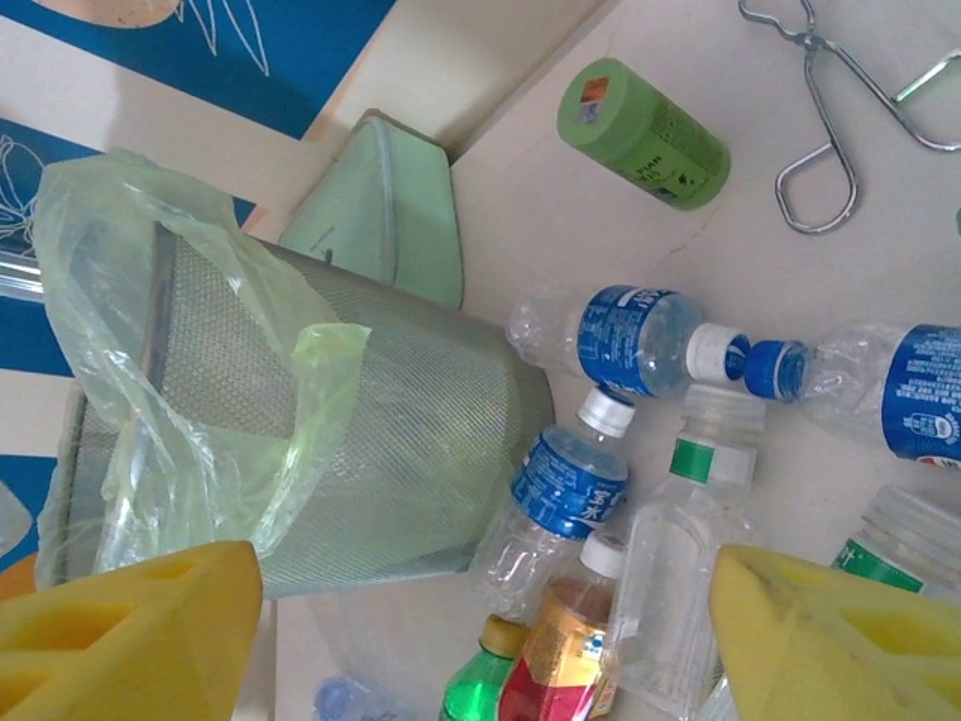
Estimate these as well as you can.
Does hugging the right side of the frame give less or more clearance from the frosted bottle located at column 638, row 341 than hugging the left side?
Less
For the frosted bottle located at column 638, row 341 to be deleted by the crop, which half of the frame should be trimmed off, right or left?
Right
